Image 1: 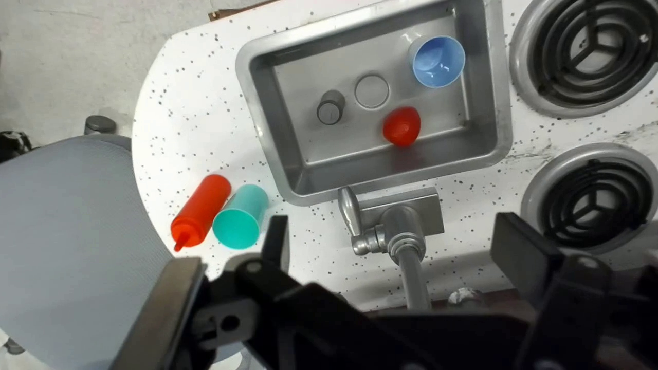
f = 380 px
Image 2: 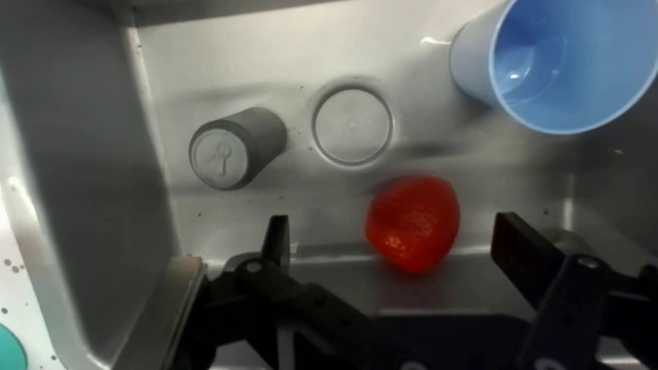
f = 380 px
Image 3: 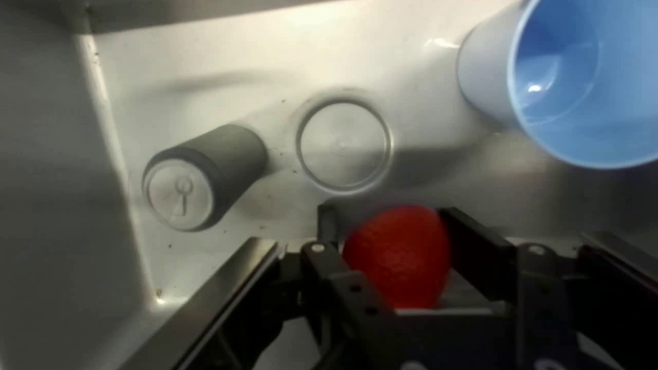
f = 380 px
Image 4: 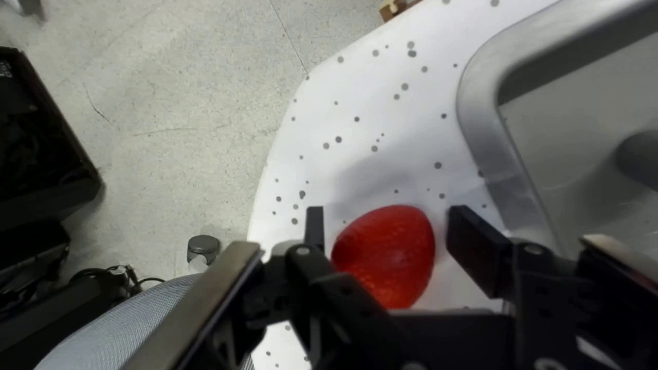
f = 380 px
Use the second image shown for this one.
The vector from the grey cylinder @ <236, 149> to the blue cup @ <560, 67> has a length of 5.1 in.
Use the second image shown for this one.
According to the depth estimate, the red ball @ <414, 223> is 6.7 in from the camera.
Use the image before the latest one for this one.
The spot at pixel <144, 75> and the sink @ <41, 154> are 2.1 in apart.
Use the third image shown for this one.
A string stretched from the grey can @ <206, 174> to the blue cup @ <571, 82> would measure 5.1 in.
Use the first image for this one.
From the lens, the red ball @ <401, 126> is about 16.7 in away.
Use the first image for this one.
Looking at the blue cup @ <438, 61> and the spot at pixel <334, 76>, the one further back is the spot at pixel <334, 76>.
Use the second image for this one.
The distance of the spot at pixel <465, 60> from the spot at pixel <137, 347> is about 5.5 in.
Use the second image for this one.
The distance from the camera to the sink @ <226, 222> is 8.4 in.
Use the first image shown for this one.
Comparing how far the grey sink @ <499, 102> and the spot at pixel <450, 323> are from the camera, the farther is the grey sink @ <499, 102>.
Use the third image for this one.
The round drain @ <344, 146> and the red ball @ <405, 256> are 2.2 in apart.
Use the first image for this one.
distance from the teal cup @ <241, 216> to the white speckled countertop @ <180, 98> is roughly 5.7 in
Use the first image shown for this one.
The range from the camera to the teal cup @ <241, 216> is 14.7 in.
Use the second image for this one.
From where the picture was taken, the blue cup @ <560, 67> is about 5.9 in away.
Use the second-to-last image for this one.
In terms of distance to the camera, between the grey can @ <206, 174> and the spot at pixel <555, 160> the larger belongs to the spot at pixel <555, 160>.
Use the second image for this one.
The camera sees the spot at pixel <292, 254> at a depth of 8.5 in.
